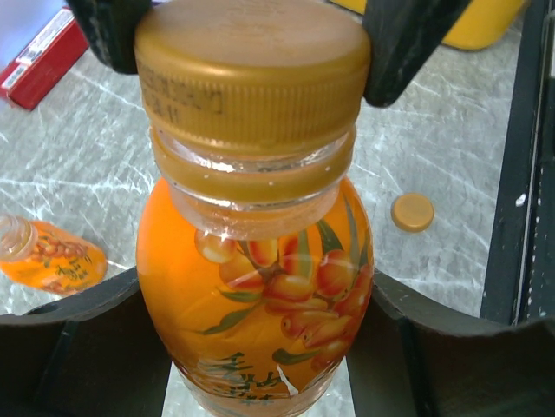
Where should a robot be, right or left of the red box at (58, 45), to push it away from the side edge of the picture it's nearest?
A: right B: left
B
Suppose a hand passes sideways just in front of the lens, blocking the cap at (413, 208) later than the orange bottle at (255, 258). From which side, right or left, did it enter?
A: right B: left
B
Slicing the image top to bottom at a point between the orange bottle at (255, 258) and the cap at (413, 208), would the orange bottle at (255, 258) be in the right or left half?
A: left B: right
A
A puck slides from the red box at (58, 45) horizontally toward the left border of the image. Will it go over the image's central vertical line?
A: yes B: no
B
